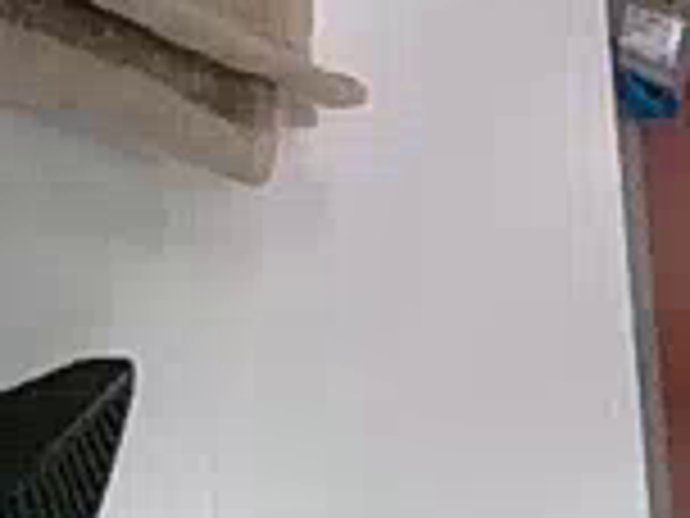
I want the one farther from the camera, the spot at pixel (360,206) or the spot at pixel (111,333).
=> the spot at pixel (360,206)
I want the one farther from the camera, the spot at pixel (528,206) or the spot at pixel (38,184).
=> the spot at pixel (528,206)
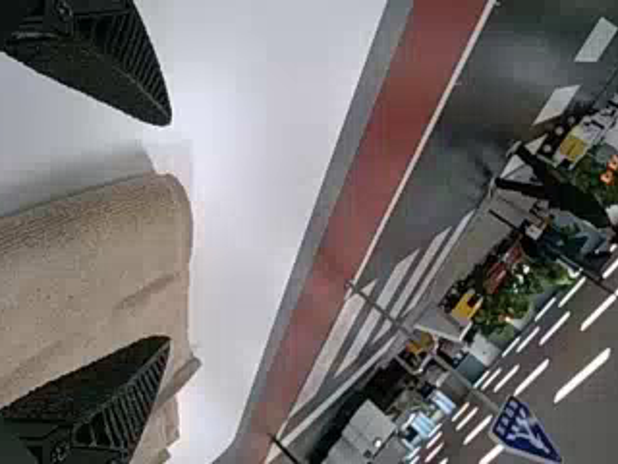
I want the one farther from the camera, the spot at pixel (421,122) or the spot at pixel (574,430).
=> the spot at pixel (574,430)
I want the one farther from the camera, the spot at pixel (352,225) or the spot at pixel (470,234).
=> the spot at pixel (470,234)
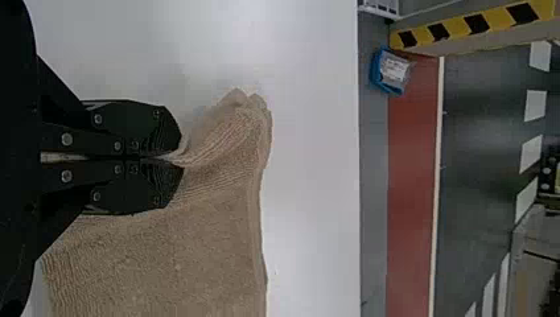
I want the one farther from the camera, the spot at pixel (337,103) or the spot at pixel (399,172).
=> the spot at pixel (399,172)
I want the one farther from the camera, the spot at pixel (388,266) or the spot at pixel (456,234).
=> the spot at pixel (456,234)
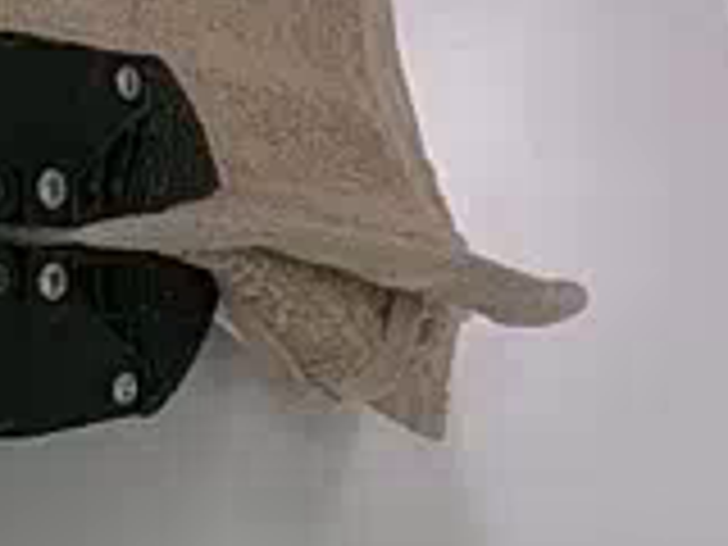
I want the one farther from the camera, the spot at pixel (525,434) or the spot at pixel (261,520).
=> the spot at pixel (525,434)
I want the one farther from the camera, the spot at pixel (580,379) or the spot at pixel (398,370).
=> the spot at pixel (580,379)
